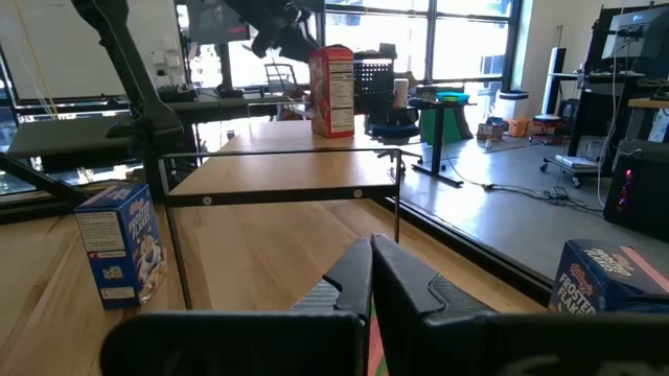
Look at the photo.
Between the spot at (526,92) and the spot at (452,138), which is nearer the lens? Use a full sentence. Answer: Measured from the camera, the closer of the spot at (452,138) and the spot at (526,92) is the spot at (452,138).
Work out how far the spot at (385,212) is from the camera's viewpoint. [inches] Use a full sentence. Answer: The spot at (385,212) appears at a camera distance of 23.9 in.
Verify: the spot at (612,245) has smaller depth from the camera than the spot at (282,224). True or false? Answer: true
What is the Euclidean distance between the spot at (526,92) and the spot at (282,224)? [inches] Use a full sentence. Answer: The spot at (526,92) and the spot at (282,224) are 193.3 in apart.
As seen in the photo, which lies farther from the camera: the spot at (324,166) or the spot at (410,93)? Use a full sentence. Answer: Of the spot at (324,166) and the spot at (410,93), the one farther from the camera is the spot at (410,93).
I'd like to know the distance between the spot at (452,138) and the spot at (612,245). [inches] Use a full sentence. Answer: Taking depth into account, the spot at (452,138) and the spot at (612,245) are 147.3 in apart.
